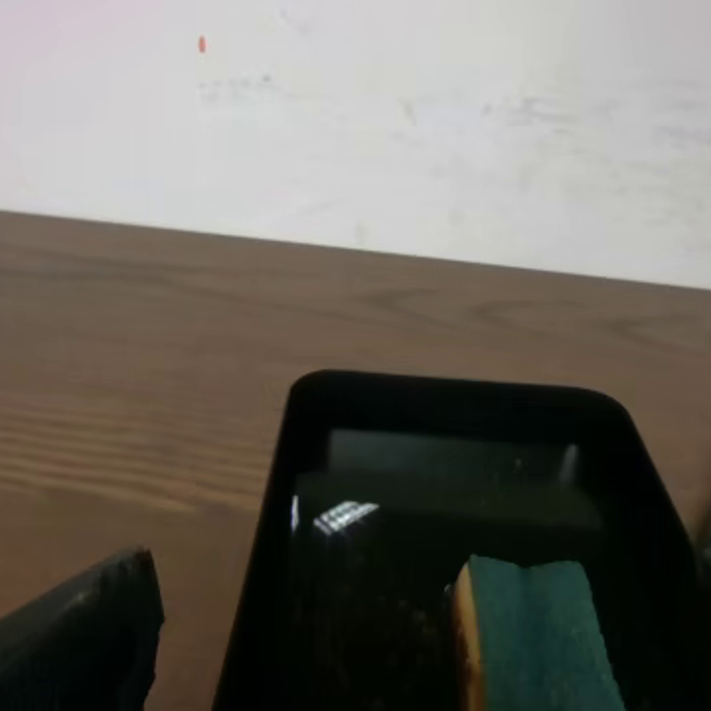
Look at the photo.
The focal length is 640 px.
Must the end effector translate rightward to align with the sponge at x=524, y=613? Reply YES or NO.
YES.
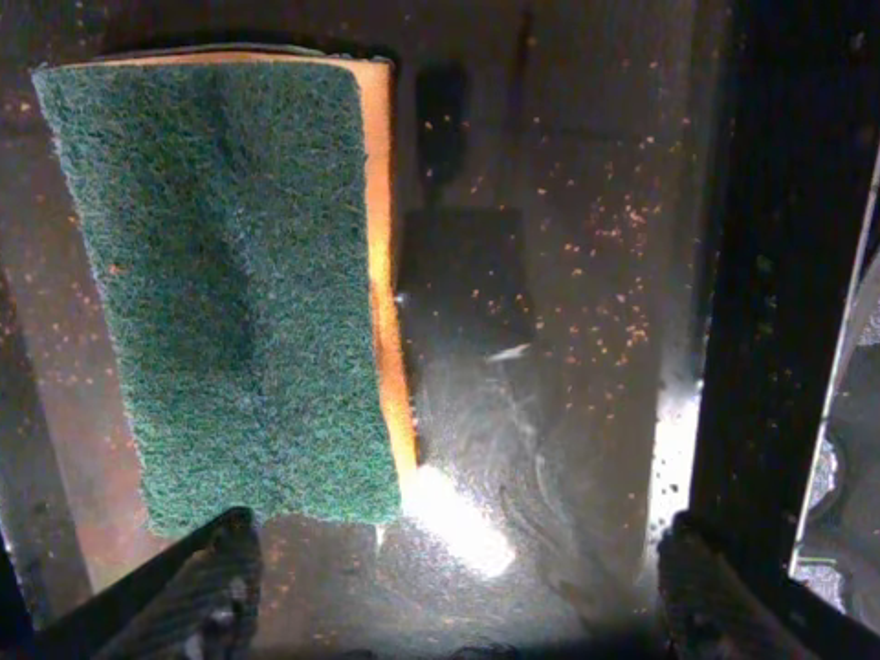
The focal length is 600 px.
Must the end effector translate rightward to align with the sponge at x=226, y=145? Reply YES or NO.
NO.
